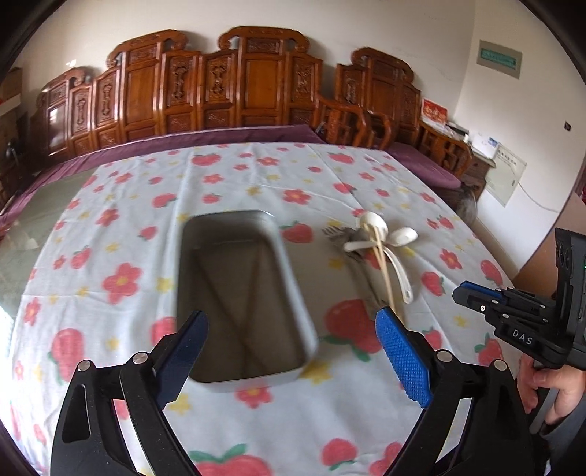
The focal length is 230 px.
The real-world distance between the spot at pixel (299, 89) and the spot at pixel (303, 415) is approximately 140 cm.
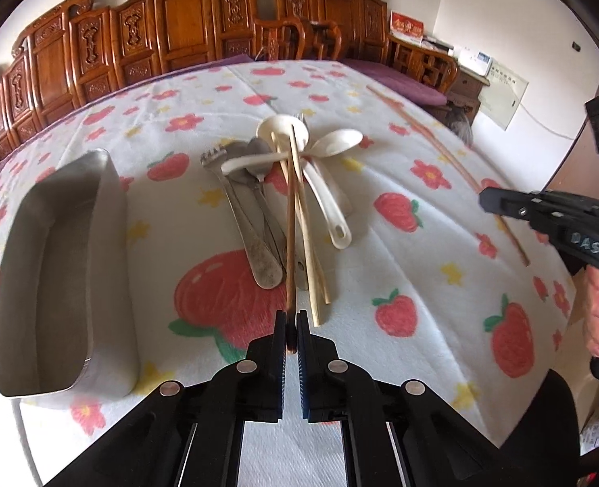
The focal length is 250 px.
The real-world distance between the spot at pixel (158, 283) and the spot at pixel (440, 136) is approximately 45 cm.
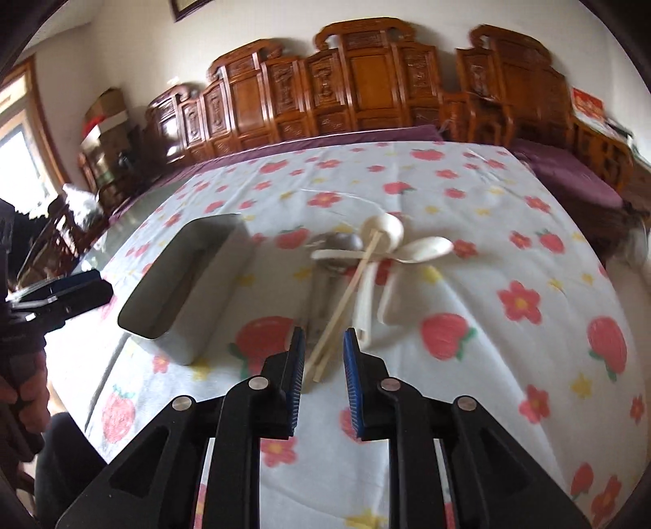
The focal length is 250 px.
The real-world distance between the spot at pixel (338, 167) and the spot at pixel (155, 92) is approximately 186 cm.
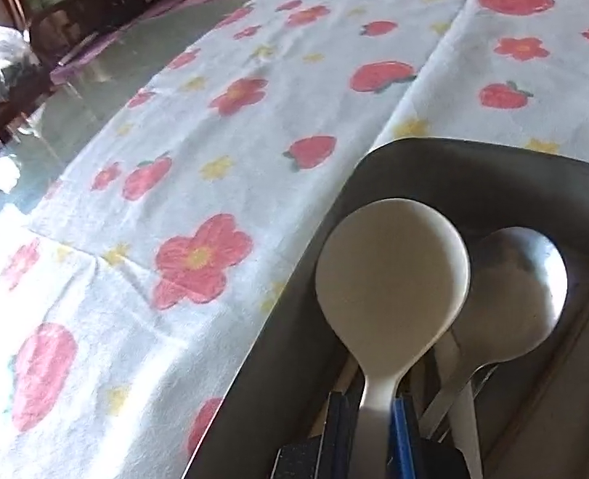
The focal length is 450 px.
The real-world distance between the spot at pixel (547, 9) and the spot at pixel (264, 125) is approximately 29 cm.
